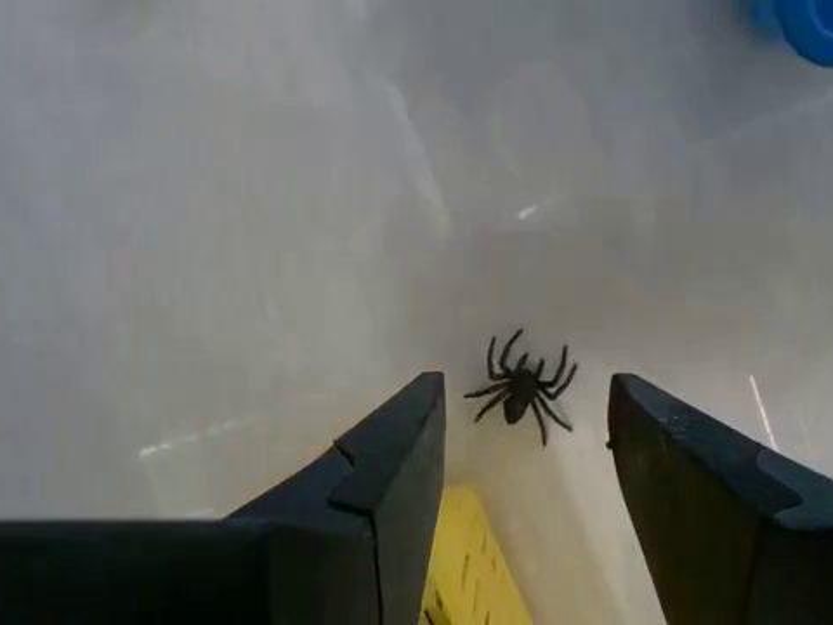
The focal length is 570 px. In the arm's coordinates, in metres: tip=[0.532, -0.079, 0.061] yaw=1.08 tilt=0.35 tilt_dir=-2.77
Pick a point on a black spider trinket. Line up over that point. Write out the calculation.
Black spider trinket: pixel (523, 386)
Where the gripper would land: (574, 350)
Gap right in the image ≈ -0.014 m
Gap up in the image ≈ -0.011 m
Image right, in the arm's axes = (cos(yaw), sin(yaw)) = (cos(1.08), sin(1.08)) = (0.471, 0.882)
Image up, in the arm's axes = (-sin(yaw), cos(yaw)) = (-0.882, 0.471)
Move = gap right * image right + gap up * image up = -0.014 * (0.471, 0.882) + (-0.011) * (-0.882, 0.471) = (0.003, -0.018) m
Goal = tip + move = (0.532, -0.079) + (0.003, -0.018) = (0.535, -0.097) m
Length of the move = sqrt(0.003^2 + (-0.018)^2) = 0.018 m
Lined up already (within 0.02 m)? 0.018 < 0.02, so yes
